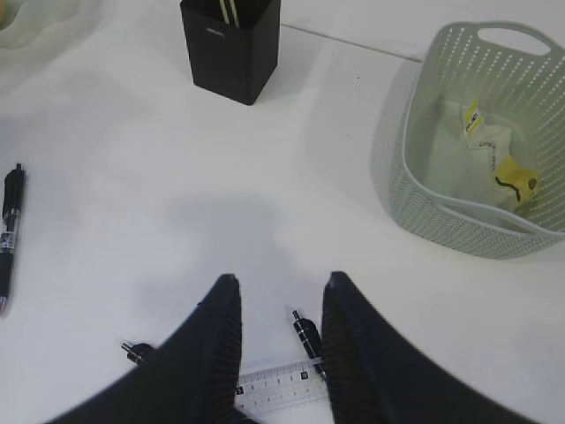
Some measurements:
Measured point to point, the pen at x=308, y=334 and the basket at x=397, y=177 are 14.8 centimetres apart.
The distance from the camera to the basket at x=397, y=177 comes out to 36.2 centimetres.
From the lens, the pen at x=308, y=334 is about 34.8 centimetres away.
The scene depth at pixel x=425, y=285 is 38.2 centimetres.
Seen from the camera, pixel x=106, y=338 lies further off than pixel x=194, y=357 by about 27.3 centimetres.
